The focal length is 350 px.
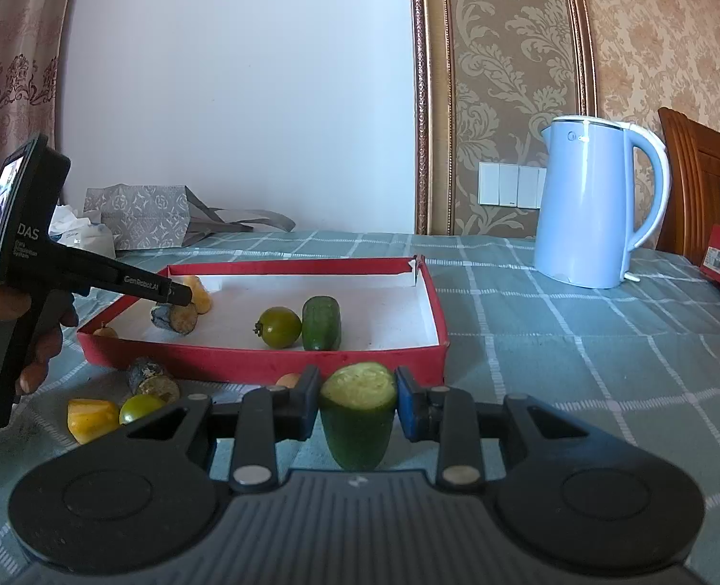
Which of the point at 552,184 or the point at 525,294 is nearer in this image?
the point at 525,294

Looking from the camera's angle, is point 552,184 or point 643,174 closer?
point 552,184

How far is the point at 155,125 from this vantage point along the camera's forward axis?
2.732 feet

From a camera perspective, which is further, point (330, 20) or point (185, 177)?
point (185, 177)

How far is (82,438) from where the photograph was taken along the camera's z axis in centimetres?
16.2

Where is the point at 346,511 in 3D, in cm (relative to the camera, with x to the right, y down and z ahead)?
(-0.2, 3.5, 4.9)

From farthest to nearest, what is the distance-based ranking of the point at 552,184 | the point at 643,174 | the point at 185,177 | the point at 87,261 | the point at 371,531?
the point at 185,177 → the point at 643,174 → the point at 552,184 → the point at 87,261 → the point at 371,531

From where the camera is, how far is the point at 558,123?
0.40 metres

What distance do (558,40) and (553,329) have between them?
673mm

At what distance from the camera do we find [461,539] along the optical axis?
4.2cm

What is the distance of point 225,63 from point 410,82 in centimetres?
48.7

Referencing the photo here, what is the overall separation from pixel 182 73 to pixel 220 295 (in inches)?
31.11

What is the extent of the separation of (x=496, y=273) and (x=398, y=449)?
0.34 meters

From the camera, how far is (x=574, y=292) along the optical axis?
40.1 cm

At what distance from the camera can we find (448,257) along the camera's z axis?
53.8cm

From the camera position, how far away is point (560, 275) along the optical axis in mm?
438

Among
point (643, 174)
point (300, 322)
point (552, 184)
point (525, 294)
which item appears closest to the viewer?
point (300, 322)

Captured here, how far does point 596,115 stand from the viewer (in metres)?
0.59

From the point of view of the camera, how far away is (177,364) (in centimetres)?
24.2

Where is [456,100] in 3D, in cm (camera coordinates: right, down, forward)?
(19.9, -39.3, 63.7)

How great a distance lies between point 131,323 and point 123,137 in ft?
2.94

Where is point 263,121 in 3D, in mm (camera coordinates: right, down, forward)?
(-240, -428, 799)

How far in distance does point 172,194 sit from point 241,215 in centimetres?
15.7
